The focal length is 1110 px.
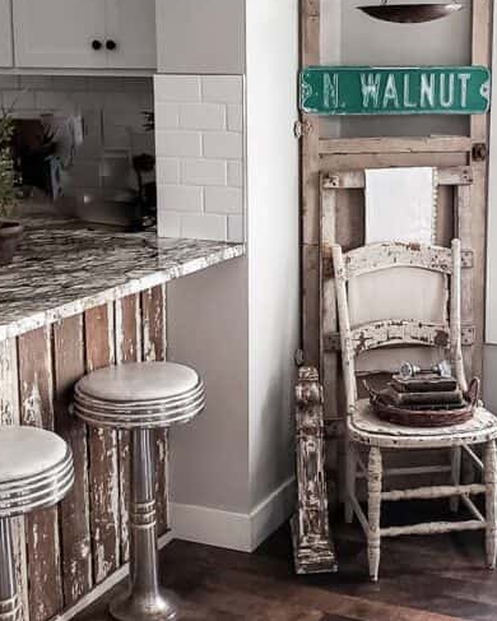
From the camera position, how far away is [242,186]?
3.28 m

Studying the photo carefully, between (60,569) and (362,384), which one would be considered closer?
(60,569)

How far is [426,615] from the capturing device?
3.10 meters

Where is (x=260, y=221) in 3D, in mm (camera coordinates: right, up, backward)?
(37, 271, -3373)

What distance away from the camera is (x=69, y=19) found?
3.59 meters

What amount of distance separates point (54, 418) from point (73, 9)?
1.38 metres

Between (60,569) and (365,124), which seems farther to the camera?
(365,124)

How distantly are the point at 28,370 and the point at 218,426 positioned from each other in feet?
2.54

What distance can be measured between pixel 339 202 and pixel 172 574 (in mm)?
1270

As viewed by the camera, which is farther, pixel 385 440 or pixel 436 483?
pixel 436 483

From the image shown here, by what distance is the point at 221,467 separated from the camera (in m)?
3.51

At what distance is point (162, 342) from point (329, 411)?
66 cm

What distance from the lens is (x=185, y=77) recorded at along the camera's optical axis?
10.7 ft

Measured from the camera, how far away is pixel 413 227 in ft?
12.0

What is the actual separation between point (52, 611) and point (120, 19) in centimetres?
177

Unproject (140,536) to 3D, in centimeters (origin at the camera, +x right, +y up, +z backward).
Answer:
(-29, -60, -308)

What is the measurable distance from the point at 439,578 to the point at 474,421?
1.50 ft

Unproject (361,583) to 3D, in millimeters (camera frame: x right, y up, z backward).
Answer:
(326, -777, -3280)

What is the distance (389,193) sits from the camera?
361 centimetres

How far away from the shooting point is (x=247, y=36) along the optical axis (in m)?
3.17

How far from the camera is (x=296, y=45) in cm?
352
